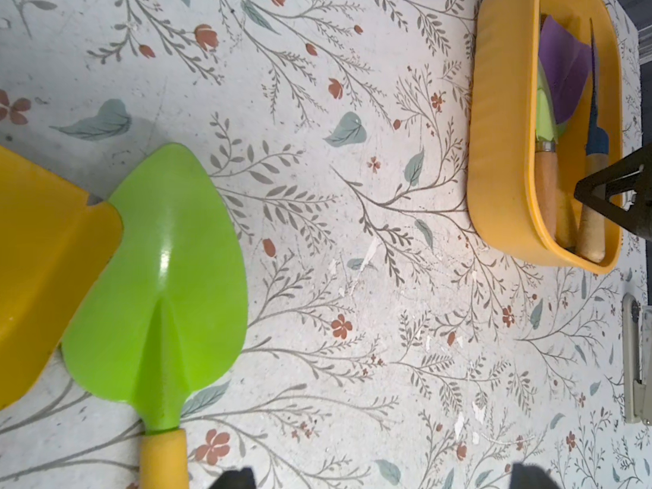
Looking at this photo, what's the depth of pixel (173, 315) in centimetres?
18.3
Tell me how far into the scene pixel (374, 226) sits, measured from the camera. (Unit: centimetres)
25.5
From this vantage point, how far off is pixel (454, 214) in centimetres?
30.0
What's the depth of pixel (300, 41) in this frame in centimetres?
23.8
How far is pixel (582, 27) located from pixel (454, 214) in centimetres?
23.2
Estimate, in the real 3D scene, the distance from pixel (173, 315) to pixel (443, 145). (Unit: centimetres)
22.0
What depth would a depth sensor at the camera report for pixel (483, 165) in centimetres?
29.2
